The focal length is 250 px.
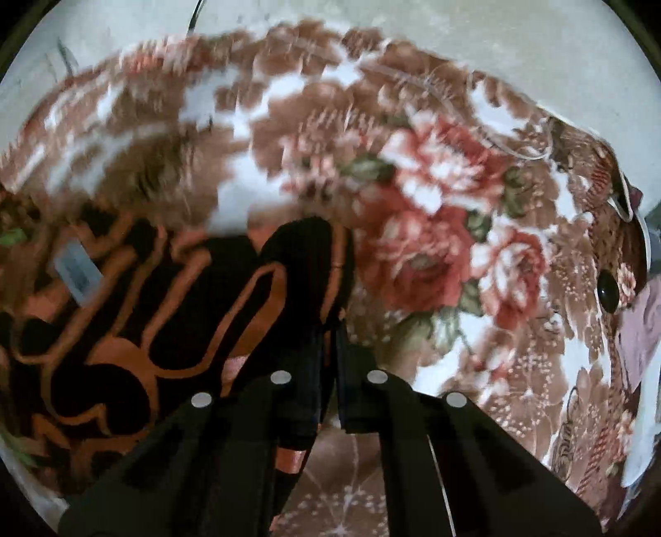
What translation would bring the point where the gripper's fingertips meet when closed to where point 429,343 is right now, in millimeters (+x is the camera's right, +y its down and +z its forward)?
(81, 27, 65)

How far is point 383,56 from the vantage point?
0.984ft

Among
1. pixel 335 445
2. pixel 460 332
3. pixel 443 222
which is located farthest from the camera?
pixel 443 222

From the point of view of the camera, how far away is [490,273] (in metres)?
0.23

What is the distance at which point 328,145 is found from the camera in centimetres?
26.2

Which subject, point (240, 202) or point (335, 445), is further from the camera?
point (240, 202)

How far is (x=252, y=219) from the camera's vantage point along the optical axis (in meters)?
0.22

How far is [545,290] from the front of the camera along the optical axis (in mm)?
231

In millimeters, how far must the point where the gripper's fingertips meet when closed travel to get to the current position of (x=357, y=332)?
70

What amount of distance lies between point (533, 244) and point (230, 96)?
0.46m

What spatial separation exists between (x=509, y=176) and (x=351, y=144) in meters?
0.22

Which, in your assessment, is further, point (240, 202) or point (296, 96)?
point (296, 96)

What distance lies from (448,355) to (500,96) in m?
0.42

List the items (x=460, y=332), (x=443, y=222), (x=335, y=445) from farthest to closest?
(x=443, y=222)
(x=460, y=332)
(x=335, y=445)

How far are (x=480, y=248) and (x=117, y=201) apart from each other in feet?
1.35

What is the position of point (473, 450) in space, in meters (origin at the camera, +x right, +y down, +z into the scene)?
(0.034, 0.044, 0.042)

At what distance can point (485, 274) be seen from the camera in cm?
23.0

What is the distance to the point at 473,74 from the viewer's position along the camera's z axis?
0.907 ft

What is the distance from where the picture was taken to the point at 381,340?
0.633 feet

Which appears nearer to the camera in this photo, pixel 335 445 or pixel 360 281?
pixel 335 445

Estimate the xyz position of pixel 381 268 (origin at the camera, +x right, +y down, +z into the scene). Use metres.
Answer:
(0.044, 0.001, 0.217)

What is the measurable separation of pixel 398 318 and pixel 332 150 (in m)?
0.19

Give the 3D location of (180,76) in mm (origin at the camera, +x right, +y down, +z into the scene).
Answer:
(-270, -344, 298)

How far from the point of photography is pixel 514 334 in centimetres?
20.4

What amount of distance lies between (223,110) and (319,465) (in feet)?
1.36

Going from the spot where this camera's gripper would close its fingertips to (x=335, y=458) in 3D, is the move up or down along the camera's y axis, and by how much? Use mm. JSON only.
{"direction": "down", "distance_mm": 104}

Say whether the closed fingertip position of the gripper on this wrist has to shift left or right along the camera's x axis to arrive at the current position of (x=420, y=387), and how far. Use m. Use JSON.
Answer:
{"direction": "right", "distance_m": 0.072}
